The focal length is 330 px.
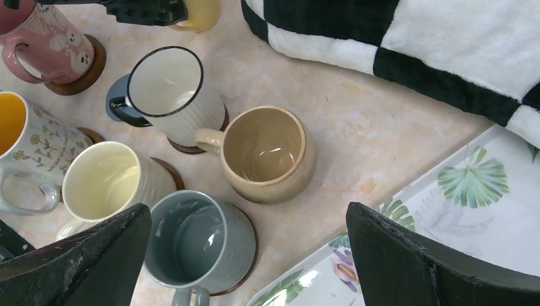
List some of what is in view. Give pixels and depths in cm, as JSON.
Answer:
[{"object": "white cup", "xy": [170, 85], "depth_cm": 40.1}, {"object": "pink cup", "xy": [36, 40], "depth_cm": 41.6}]

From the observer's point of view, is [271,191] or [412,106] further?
[412,106]

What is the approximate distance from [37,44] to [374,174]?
1.506ft

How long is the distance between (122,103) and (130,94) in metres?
0.03

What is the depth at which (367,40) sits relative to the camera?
1.228 feet

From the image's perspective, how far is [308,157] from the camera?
0.32 meters

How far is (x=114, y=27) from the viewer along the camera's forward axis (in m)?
0.54

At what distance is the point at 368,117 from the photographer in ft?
1.36

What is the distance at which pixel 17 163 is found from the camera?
0.34m

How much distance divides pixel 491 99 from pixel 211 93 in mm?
284

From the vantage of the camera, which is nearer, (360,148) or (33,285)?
(33,285)

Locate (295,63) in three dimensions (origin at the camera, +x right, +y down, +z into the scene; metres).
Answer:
(0.035, -0.122, 0.460)

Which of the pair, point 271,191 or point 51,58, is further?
point 51,58

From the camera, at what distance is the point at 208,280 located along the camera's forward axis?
0.955 ft

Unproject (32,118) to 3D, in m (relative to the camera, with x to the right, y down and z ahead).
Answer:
(-0.256, -0.037, 0.343)

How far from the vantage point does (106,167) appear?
1.268 feet

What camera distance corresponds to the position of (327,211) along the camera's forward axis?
383 mm

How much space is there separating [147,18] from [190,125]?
4.82 inches
